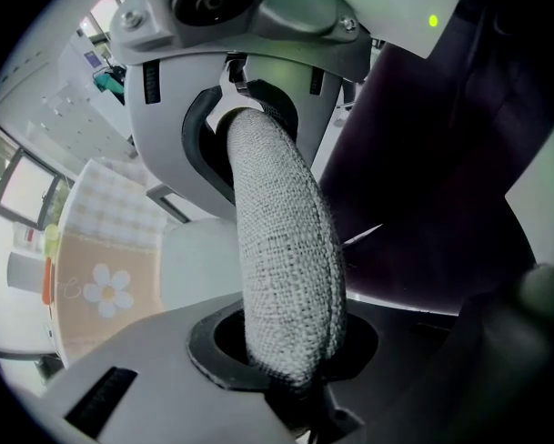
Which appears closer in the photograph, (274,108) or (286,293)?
(286,293)

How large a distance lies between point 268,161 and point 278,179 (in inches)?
0.40

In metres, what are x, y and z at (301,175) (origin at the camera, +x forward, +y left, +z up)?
(0.053, -0.010, 0.019)

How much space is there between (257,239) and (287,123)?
2.40 inches

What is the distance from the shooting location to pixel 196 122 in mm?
55

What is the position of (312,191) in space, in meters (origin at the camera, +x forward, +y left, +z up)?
(0.051, -0.014, 0.012)

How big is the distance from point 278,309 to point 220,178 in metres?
0.081

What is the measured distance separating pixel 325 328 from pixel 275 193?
52mm

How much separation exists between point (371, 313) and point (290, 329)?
0.168 feet

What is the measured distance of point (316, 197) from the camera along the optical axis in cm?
5.1

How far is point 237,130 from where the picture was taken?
65 mm

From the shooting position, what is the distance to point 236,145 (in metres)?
0.065

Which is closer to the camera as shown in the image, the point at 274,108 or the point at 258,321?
the point at 258,321

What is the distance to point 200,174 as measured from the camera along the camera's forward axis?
77 millimetres

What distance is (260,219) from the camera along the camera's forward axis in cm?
5.1

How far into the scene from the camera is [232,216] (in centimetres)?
10.6

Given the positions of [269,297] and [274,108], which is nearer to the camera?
[269,297]

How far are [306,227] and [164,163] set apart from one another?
7.5 cm

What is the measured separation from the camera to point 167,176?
0.069 meters

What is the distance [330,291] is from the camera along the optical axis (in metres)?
0.041

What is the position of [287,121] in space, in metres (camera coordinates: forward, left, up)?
(0.060, -0.006, 0.051)
